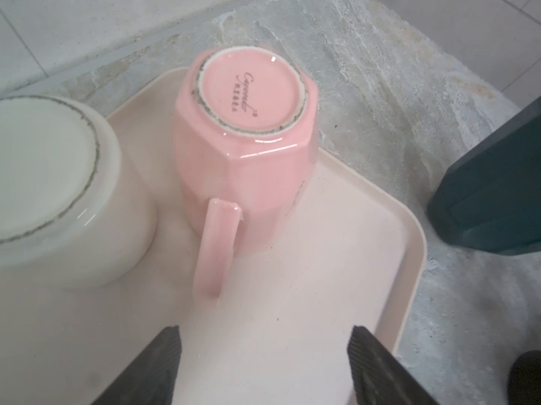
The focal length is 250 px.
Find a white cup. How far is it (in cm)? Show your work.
Pixel: (34, 201)
Endpoints: (20, 271), (53, 98)
Span in pixels = sqrt((53 - 20)^2 + (271 - 98)^2) = 176 px
Physical span: about 7.3 cm
Depth = focal length * physical span / span in pixels = 250 * 7.3 / 176 = 10.4 cm
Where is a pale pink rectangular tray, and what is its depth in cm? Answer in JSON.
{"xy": [14, 341], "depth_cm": 14.4}
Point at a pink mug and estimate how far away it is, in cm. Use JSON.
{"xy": [244, 116], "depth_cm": 10.0}
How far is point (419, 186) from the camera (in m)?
0.239
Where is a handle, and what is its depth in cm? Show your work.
Pixel: (222, 212)
Endpoints: (200, 247), (233, 253)
Span in pixels = sqrt((233 - 200)^2 + (253 - 247)^2) = 34 px
Physical span: about 1.5 cm
Depth = focal length * physical span / span in pixels = 250 * 1.5 / 34 = 11.0 cm
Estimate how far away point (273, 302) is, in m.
0.175
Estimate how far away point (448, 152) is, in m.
0.265
